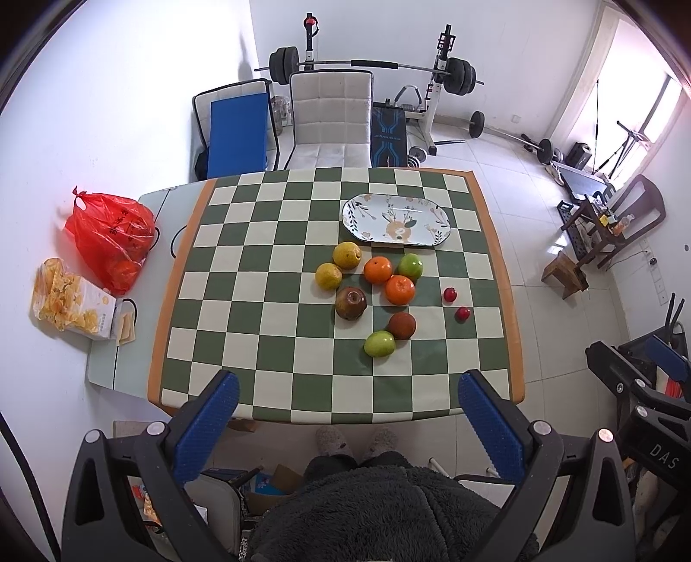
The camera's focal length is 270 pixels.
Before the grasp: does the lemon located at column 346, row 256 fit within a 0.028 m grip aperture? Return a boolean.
false
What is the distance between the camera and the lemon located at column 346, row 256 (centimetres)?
Close to 54.3 cm.
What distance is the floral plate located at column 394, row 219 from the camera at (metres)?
Somewhere near 0.639 m.
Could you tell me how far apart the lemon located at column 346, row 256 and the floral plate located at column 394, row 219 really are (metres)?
Approximately 0.188 m.
